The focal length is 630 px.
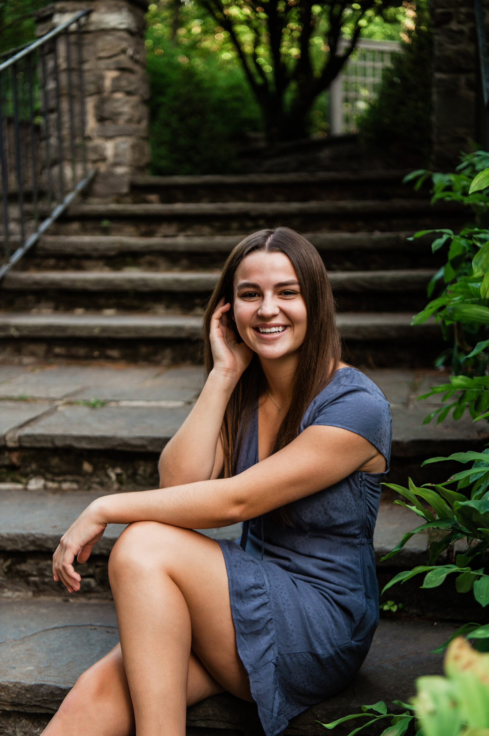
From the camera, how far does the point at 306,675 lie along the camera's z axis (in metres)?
1.31

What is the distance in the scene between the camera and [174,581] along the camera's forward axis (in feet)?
4.20

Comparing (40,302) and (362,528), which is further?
(40,302)

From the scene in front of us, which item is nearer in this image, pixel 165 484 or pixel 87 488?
pixel 165 484

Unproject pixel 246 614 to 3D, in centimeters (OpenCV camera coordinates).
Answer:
(0, 50, 129)

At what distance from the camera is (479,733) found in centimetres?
39

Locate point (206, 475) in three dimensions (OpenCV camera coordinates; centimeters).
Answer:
(-9, 26, 154)

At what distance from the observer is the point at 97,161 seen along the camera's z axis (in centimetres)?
457

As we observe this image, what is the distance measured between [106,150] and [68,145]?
0.90 ft

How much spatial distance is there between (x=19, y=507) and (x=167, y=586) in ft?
3.35

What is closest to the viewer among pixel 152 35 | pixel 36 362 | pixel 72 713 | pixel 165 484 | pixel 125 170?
pixel 72 713

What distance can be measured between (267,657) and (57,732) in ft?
1.48

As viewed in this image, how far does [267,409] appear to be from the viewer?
1.63 meters

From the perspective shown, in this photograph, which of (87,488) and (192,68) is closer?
(87,488)

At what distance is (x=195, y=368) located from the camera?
3125 mm

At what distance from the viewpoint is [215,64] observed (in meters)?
10.3

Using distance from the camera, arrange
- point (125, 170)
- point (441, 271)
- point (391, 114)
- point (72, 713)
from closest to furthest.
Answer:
point (72, 713)
point (441, 271)
point (125, 170)
point (391, 114)

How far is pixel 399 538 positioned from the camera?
5.76ft

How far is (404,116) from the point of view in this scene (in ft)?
18.7

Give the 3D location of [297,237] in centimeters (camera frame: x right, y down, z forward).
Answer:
(12, -31, 148)

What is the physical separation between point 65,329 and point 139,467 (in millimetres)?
1325

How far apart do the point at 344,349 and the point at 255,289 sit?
4.03 feet

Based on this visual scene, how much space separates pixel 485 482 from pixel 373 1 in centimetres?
699
